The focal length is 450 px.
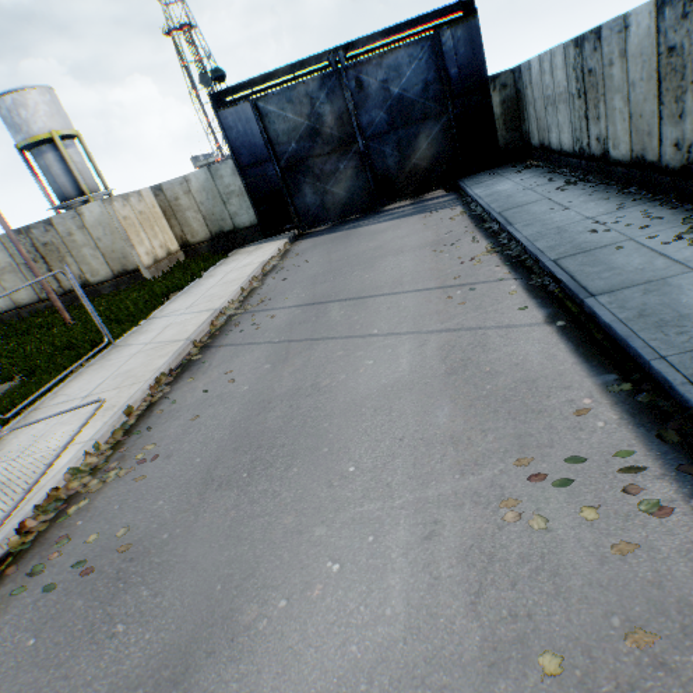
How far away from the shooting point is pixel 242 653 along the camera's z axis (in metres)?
3.37

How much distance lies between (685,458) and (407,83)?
18660mm

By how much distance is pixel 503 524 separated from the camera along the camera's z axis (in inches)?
139

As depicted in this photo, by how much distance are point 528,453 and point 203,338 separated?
335 inches

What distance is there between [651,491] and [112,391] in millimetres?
8921

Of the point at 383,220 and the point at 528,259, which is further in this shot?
the point at 383,220

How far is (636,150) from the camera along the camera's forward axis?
942 cm

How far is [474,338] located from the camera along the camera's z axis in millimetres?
6483

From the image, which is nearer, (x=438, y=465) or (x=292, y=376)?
(x=438, y=465)

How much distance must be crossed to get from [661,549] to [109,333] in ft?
43.6

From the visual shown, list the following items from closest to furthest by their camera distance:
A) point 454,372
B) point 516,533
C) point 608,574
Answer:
1. point 608,574
2. point 516,533
3. point 454,372

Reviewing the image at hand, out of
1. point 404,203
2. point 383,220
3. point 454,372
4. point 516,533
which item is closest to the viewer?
point 516,533

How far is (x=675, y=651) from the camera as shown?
7.82ft

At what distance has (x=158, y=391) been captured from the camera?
874cm

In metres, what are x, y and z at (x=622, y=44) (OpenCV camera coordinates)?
(5.77, -6.30, 8.99)

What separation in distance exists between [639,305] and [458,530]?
3.87m

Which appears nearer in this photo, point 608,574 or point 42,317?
point 608,574

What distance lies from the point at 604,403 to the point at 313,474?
3.16m

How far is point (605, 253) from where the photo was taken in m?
7.16

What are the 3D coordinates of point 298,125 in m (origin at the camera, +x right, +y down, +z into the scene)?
(-1.95, -9.32, 19.25)

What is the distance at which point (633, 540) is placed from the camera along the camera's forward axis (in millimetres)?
3030

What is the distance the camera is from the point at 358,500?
4.35 meters

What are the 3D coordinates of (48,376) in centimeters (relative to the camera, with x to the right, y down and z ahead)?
(-705, 73, 1126)
